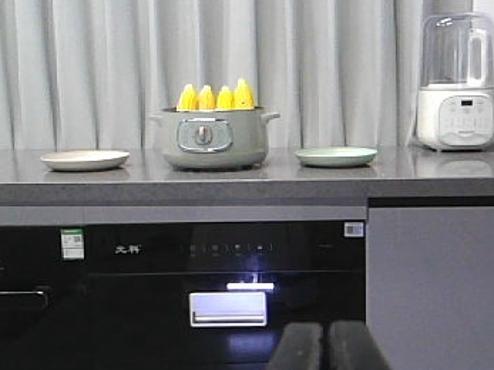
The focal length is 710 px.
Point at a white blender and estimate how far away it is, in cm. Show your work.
Position in the image: (456, 106)
Edge pixels: (455, 13), (455, 148)
Size in pixels = 148 - 13 = 135 px
Real size ~ 36.0 cm
Depth = focal length * real size / size in pixels = 710 * 36.0 / 135 = 189.3 cm
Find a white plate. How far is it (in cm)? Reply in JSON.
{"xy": [79, 160], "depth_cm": 162.1}
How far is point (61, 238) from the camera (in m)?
1.482
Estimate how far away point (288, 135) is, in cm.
206.9
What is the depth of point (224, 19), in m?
2.031
